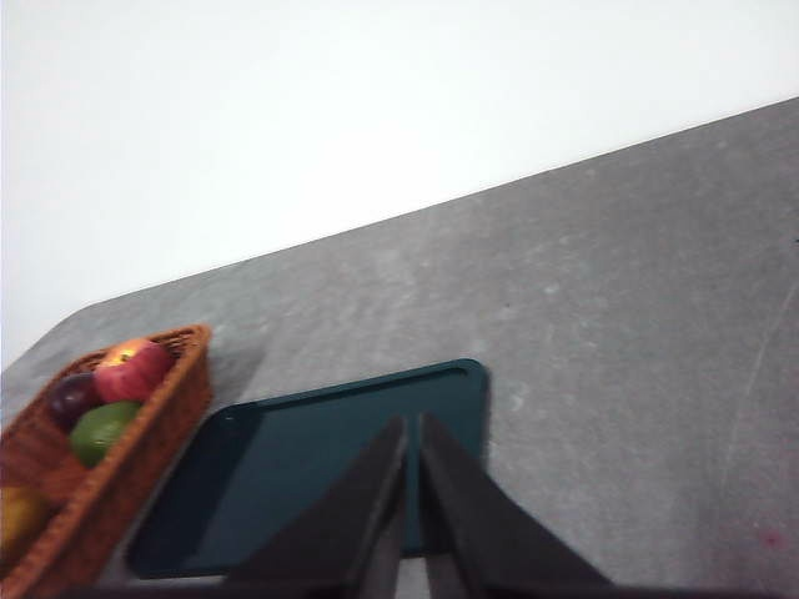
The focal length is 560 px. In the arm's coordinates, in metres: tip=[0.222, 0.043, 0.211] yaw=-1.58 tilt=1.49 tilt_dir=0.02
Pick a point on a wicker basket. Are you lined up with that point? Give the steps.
Wicker basket: pixel (98, 499)
Where the gripper would land if lowered straight down: below the picture
Gap right in the picture ≈ -0.294 m
Gap up in the picture ≈ 0.202 m
Picture right, in the arm's axes = (cos(yaw), sin(yaw)) = (cos(-1.58), sin(-1.58)) = (-0.009, -1.000)
Picture up, in the arm's axes = (-sin(yaw), cos(yaw)) = (1.000, -0.009)
Move = gap right × picture right + gap up × picture up = -0.294 × (-0.009, -1.000) + 0.202 × (1.000, -0.009) = (0.205, 0.292) m
Target = tip + move = (0.222, 0.043) + (0.205, 0.292) = (0.427, 0.335) m
Length of the move = √(0.205² + 0.292²) = 0.357 m
Lined up (within 0.02 m)? 0.357 ≥ 0.02, so no
